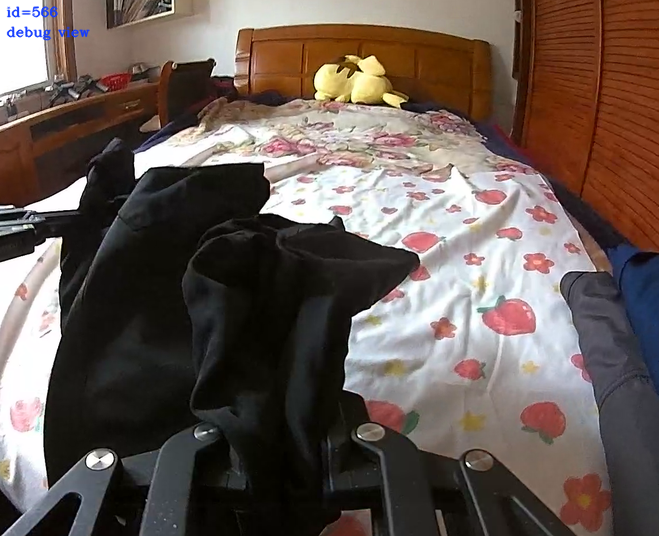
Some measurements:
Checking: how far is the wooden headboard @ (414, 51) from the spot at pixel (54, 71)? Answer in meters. I get 1.95 m.
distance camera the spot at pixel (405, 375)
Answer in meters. The camera is 0.34 m from the spot at pixel (405, 375).
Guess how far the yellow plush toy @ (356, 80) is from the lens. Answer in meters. 1.49 m from the camera.
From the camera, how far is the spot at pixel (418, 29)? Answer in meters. That's 1.51 m.
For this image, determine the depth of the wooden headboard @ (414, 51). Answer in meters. 1.54 m.
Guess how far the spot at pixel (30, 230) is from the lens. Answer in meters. Roughly 0.18 m from the viewpoint.
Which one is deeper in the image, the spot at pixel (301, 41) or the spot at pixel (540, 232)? Farther: the spot at pixel (301, 41)
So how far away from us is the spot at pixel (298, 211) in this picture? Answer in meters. 0.67 m.
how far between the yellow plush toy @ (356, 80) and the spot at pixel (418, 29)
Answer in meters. Close to 0.52 m.
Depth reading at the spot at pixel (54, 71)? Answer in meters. Maybe 1.25 m.
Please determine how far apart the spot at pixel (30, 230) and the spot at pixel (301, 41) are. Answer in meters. Straight line: 1.85 m.
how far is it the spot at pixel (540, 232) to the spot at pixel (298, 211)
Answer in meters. Around 0.45 m, point to point.
